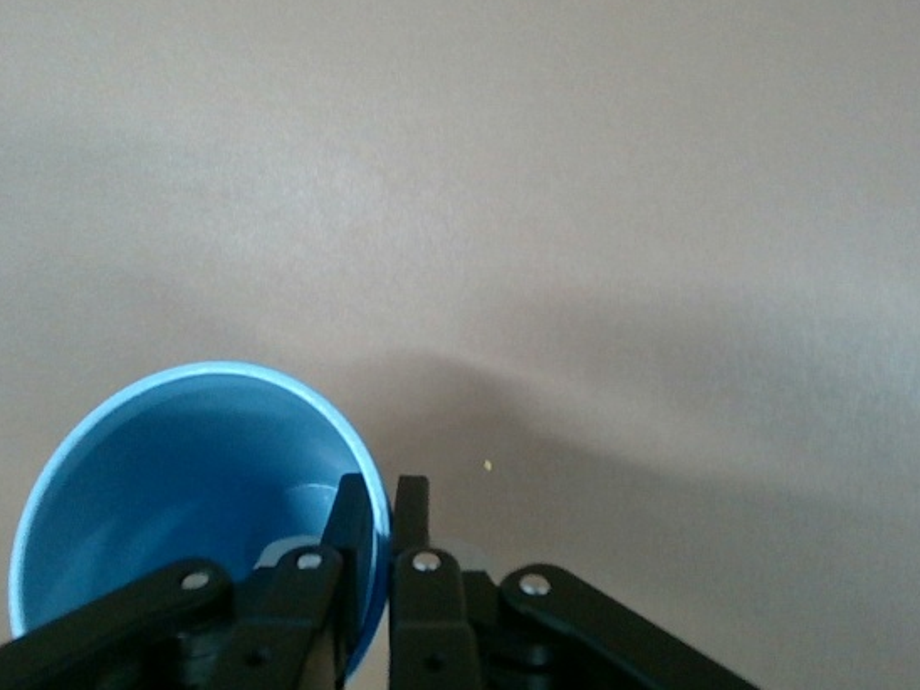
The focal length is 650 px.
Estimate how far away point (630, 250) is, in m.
0.251
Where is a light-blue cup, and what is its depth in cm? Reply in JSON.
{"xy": [215, 462], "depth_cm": 18.9}
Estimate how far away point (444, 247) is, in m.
0.261
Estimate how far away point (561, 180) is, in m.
0.254
